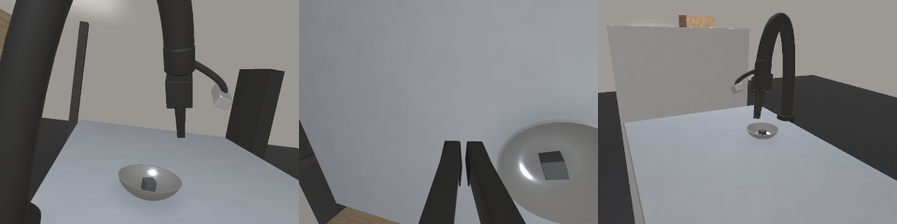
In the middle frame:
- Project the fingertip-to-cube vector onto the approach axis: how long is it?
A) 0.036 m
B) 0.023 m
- A)
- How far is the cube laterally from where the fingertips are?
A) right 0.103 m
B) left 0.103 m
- A)
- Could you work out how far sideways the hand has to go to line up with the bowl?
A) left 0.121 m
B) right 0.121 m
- B)
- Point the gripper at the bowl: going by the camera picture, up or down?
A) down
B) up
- A)
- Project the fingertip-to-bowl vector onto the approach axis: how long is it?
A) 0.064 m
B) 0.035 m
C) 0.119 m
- B)
